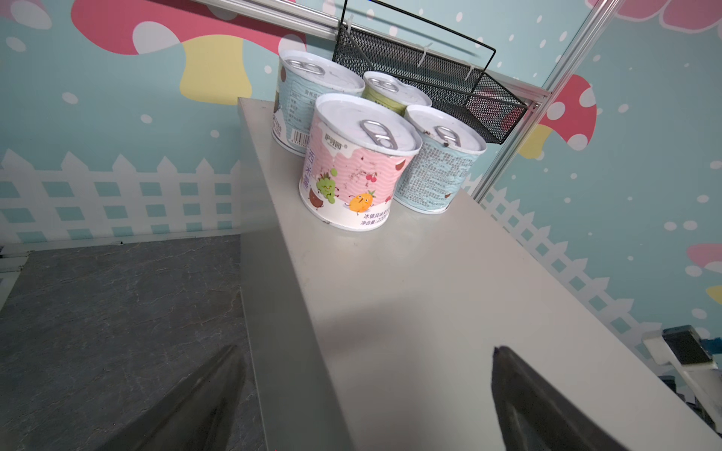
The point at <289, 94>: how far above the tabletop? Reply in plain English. The point at <289, 94> is 45 millimeters above the tabletop.
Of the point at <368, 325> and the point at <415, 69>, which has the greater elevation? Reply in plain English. Of the point at <368, 325> and the point at <415, 69>, the point at <415, 69> is higher.
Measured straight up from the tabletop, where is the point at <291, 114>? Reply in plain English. Relative to the tabletop, the height of the point at <291, 114> is 32 millimeters.
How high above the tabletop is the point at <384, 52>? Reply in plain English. Relative to the tabletop, the height of the point at <384, 52> is 60 millimeters.
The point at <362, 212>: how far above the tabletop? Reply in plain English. Measured up from the tabletop, the point at <362, 212> is at 17 millimeters.
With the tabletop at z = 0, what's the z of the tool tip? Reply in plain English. To bring its tips level with the tabletop, the hand must descend 23 millimeters.
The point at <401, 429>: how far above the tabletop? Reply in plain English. Relative to the tabletop, the height of the point at <401, 429> is 0 millimeters.
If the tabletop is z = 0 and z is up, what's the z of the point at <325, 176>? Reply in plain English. The point at <325, 176> is 32 millimeters above the tabletop.
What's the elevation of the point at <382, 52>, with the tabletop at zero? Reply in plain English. Relative to the tabletop, the height of the point at <382, 52> is 58 millimeters.
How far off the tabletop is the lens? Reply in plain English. The camera is 117 millimeters above the tabletop.
